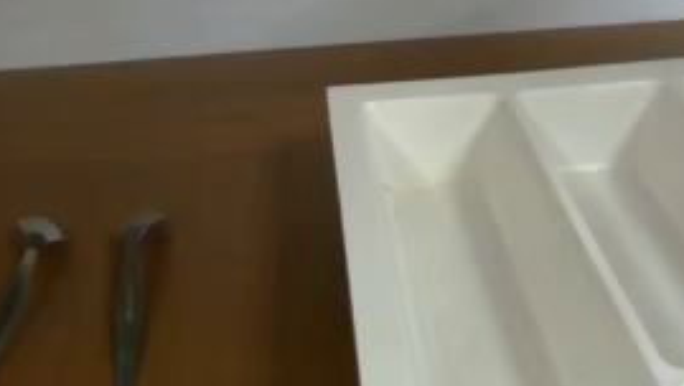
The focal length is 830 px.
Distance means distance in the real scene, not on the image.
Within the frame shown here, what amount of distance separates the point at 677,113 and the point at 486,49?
0.658 feet

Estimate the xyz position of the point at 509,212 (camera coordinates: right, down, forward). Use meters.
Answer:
(0.081, 0.009, 0.413)

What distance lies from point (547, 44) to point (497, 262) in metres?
0.264

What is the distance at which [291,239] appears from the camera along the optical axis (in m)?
0.413

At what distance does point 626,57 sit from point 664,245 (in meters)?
0.217

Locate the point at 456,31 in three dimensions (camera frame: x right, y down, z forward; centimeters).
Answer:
(8.5, -12.2, 62.4)

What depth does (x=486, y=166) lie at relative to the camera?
43.9cm

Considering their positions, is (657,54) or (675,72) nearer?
(675,72)

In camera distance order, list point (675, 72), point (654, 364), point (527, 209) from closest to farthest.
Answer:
point (654, 364) < point (527, 209) < point (675, 72)

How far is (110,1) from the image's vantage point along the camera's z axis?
23.35 inches

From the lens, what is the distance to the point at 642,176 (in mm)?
444

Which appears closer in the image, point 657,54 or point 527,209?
point 527,209

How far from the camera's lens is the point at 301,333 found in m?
0.355

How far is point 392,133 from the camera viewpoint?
17.09 inches

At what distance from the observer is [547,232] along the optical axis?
1.194 ft

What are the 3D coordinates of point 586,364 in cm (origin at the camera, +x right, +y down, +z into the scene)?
(9.0, 6.3, 31.7)

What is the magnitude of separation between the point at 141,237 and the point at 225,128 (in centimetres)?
12.1

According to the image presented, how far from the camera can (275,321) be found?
1.188 ft

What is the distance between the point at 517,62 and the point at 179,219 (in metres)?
0.276

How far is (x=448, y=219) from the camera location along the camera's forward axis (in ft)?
1.388

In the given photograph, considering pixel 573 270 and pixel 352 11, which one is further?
pixel 352 11

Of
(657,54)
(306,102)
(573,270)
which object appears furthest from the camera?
(657,54)

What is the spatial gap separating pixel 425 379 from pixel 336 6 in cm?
34.9
